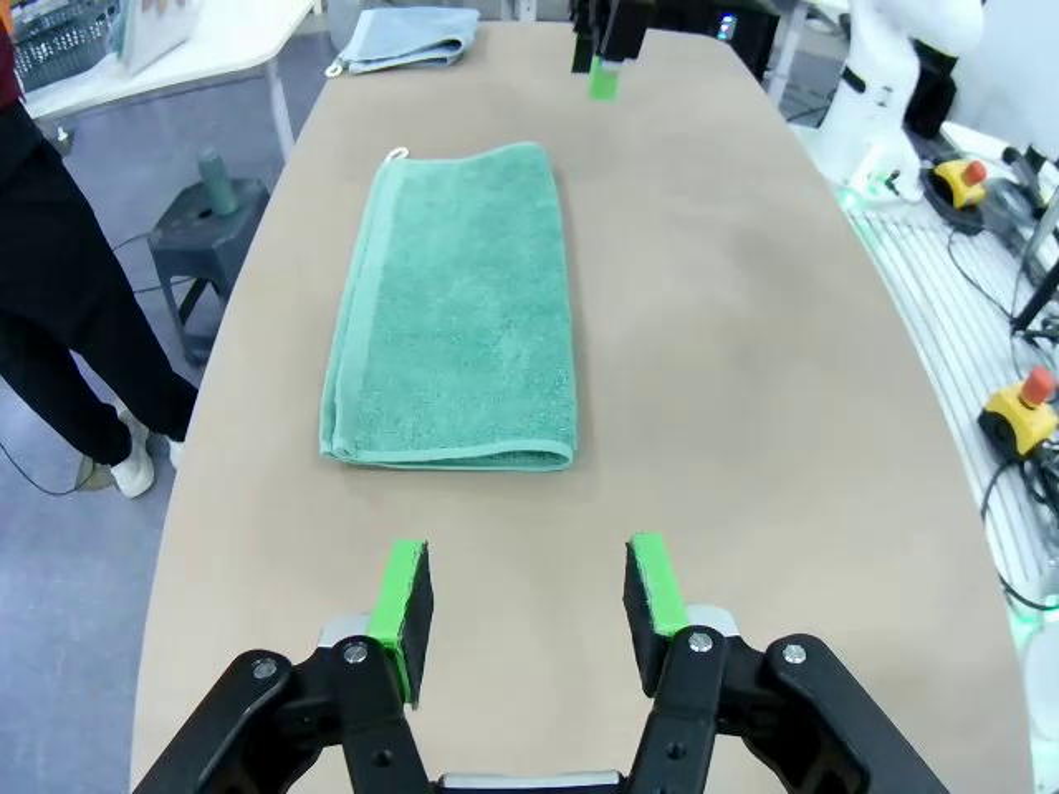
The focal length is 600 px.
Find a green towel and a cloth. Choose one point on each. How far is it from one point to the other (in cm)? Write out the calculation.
Green towel: at (450, 368), depth ≈ 41.5 cm
Cloth: at (391, 37), depth ≈ 71.9 cm
Gap across the image ≈ 51.4 cm
Depth gap = 71.9 − 41.5 = 30.4 cm
Straight-line distance = √(gap across the image² + depth gap²) = √(51.4² + 30.4²) = 59.7 cm
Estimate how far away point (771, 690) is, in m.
0.09
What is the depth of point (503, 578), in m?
0.34
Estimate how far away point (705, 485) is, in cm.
38.1
